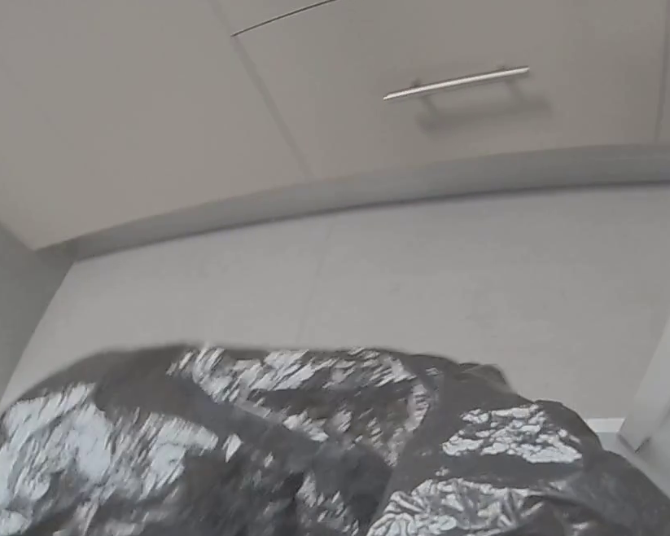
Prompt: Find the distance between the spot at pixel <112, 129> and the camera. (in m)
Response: Roughly 0.601 meters from the viewpoint.

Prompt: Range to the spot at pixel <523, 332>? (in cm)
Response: Roughly 44.9 centimeters.

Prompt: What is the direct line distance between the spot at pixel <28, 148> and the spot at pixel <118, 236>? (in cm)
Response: Just about 30.5 centimeters.

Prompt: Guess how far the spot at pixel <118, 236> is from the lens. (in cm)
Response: Somewhere near 93.0 centimeters.

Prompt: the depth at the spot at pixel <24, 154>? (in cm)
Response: The camera is 67.5 centimeters from the spot at pixel <24, 154>.

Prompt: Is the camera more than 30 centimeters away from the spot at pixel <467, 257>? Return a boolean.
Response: True

